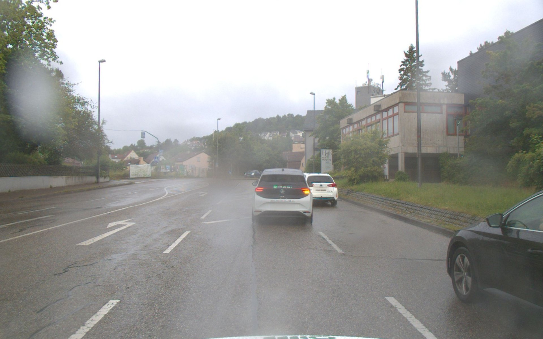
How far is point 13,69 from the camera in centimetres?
2932

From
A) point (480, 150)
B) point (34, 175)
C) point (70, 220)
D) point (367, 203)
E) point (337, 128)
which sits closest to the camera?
point (70, 220)

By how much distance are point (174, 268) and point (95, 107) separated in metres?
34.4

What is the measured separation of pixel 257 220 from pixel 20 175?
2406 cm

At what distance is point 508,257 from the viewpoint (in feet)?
15.1

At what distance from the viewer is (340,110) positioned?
55790 mm

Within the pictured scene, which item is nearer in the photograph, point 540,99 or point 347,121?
point 540,99

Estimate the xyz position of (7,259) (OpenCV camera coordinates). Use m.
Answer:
(-4.49, 1.49, 7.65)

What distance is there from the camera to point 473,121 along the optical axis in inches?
1066

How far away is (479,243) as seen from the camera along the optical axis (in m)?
5.12

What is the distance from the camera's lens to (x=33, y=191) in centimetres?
2755

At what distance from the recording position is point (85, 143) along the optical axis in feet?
124

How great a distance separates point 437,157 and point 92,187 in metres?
29.9

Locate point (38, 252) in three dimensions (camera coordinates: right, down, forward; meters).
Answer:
(-4.33, 1.49, 8.34)

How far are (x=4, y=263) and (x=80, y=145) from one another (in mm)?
31832

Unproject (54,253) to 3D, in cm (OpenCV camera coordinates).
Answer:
(-404, 151, 833)

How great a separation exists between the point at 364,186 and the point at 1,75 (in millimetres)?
22084

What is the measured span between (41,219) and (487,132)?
22.9 meters

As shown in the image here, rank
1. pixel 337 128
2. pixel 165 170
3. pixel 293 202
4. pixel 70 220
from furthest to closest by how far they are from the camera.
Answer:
pixel 165 170 → pixel 337 128 → pixel 70 220 → pixel 293 202

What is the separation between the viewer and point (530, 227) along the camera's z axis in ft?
14.7

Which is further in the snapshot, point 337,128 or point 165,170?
point 165,170

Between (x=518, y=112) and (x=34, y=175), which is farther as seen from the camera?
(x=34, y=175)

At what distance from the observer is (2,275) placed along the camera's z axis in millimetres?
6516
